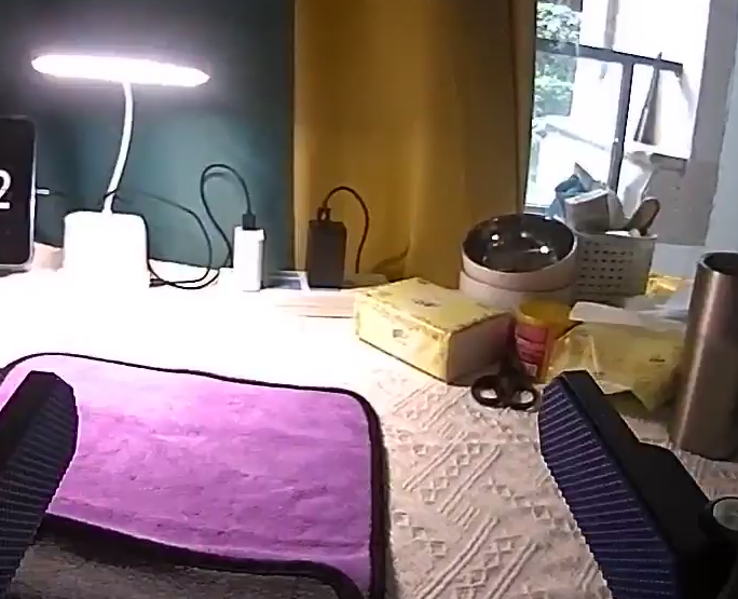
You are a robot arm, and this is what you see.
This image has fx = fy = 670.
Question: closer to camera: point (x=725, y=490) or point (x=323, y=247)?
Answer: point (x=725, y=490)

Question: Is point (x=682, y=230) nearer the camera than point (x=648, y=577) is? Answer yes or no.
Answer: no

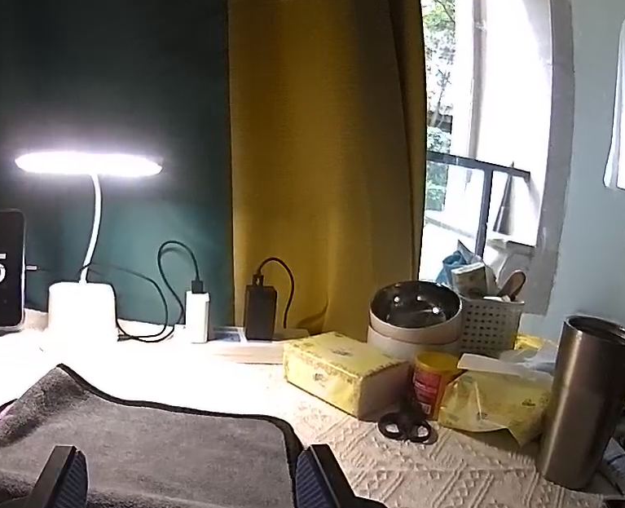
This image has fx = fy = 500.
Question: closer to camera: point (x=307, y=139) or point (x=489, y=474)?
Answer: point (x=489, y=474)

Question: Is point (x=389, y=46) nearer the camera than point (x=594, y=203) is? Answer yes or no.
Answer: yes

